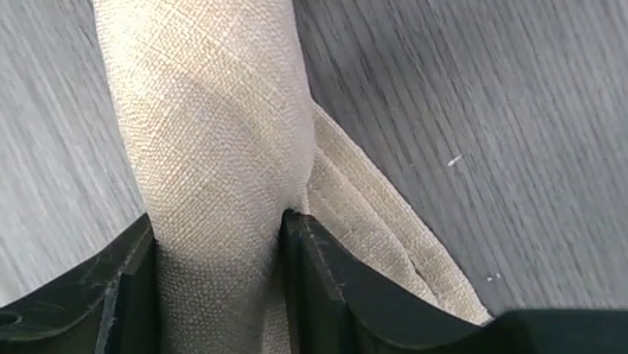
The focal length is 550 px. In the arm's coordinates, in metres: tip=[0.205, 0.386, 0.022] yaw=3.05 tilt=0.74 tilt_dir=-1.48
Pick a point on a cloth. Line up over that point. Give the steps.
Cloth: pixel (230, 142)
Going straight down, the gripper lands at: (230, 229)
Offset right in the image ≈ 0.005 m
Offset up in the image ≈ 0.027 m
Image right, in the arm's axes = (cos(yaw), sin(yaw)) = (cos(3.05), sin(3.05)) = (-0.996, 0.091)
Image up, in the arm's axes = (-sin(yaw), cos(yaw)) = (-0.091, -0.996)
Move = offset right × image right + offset up × image up = 0.005 × (-0.996, 0.091) + 0.027 × (-0.091, -0.996) = (-0.007, -0.026) m
Target = tip + move = (0.205, 0.386) + (-0.007, -0.026) = (0.198, 0.360) m
Distance to move = √((-0.007)² + (-0.026)²) = 0.027 m
Lined up already (within 0.02 m)? 0.027 ≥ 0.02, so no
